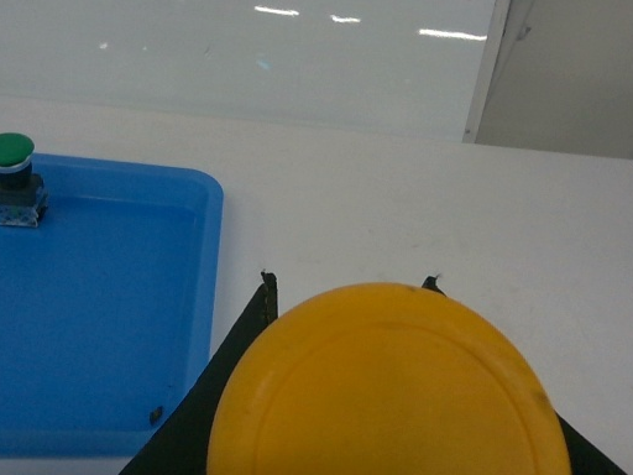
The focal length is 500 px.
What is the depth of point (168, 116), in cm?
59.9
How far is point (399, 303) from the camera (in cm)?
6.7
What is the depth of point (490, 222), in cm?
55.4
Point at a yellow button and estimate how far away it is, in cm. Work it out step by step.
Pixel: (386, 389)
Endpoints: (230, 379), (538, 379)
Span in the image = 538 - 230 = 308 px
Actual span ≈ 4.1 cm
Depth = focal length · actual span / span in the image = 500 · 4.1 / 308 = 6.7 cm
